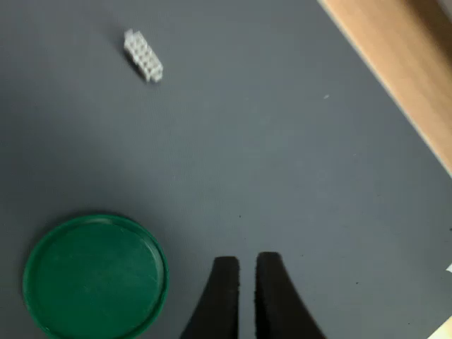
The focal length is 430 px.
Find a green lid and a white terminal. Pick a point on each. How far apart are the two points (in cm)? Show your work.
Green lid: at (95, 274), depth ≈ 26.9 cm
White terminal: at (143, 54), depth ≈ 26.5 cm
Gap in the image plane ≈ 14.0 cm
Depth gap = 26.9 - 26.5 = 0.4 cm
Total distance = √(gap in the image plane² + depth gap²) = √(14.0² + 0.4²) = 14.0 cm
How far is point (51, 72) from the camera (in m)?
0.26
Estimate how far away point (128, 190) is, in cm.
27.0
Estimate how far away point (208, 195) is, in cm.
28.1
